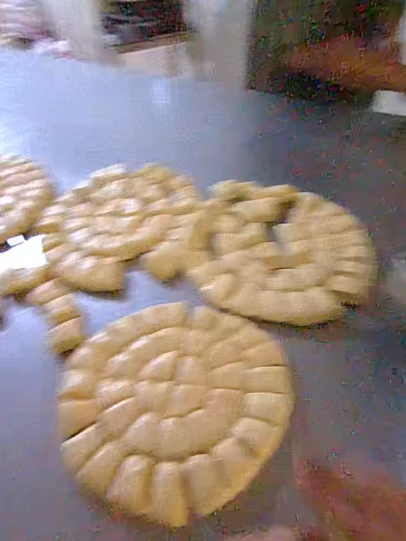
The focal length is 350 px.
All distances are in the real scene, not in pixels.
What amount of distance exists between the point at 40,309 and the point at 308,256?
0.431 metres

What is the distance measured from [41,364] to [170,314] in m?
0.195

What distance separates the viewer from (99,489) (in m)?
0.377

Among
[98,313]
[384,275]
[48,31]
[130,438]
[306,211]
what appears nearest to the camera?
[130,438]

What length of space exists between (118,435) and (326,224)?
0.469 meters

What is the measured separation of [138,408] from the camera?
437 mm

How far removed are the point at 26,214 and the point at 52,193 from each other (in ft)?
0.211

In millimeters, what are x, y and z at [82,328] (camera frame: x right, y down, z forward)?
(-182, 88, 534)

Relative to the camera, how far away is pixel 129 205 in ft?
2.201

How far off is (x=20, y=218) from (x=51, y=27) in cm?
195.9

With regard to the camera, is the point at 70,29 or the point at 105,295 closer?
the point at 105,295

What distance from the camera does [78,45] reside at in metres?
2.107

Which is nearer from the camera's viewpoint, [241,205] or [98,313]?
[98,313]

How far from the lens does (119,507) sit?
0.366m

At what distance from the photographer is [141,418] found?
42.9 cm

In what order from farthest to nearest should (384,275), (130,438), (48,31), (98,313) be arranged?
(48,31)
(98,313)
(384,275)
(130,438)

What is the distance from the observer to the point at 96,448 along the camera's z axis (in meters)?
0.403

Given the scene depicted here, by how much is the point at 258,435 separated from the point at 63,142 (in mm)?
843

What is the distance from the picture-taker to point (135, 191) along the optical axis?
693 mm

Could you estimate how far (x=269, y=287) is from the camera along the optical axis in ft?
1.778

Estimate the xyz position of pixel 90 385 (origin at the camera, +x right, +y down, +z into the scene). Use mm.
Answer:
(-143, 147, 453)

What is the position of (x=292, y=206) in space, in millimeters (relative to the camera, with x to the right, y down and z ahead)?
(166, -119, 660)

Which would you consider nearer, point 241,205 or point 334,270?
point 334,270
